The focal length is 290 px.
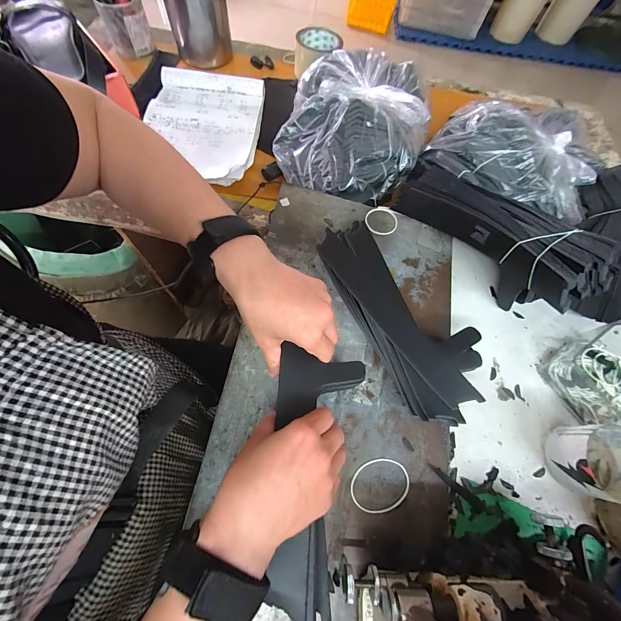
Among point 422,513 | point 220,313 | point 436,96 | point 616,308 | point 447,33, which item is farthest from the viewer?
point 447,33

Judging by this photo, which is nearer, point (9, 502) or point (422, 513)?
point (9, 502)

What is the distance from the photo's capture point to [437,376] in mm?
299

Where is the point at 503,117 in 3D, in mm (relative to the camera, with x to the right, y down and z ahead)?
(287, -288, 430)

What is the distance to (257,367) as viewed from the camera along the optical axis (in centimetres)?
32.8

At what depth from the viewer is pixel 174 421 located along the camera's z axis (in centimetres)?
24.4

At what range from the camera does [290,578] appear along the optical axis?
0.747 ft

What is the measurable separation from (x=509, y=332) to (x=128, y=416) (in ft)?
1.364

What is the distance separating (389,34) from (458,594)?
2.918 metres

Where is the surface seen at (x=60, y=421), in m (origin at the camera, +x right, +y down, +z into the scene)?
(-0.120, 0.053, 0.139)

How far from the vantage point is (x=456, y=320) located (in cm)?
36.9

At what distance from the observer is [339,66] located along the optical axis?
0.509m

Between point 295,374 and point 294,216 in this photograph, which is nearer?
point 295,374

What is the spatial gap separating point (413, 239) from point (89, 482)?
40.6 cm

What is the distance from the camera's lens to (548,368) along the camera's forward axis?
35.0 cm

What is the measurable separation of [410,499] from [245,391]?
0.202 m

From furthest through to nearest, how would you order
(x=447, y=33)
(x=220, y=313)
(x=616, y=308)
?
(x=447, y=33) → (x=220, y=313) → (x=616, y=308)

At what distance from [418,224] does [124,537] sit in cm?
45.9

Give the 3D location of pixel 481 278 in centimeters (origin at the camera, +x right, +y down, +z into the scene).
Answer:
(23.6, -4.4, 39.9)

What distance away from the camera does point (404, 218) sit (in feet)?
1.356

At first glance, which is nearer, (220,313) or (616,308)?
(616,308)

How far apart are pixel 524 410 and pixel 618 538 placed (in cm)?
12.9

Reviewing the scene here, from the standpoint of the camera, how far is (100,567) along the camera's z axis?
8.28 inches
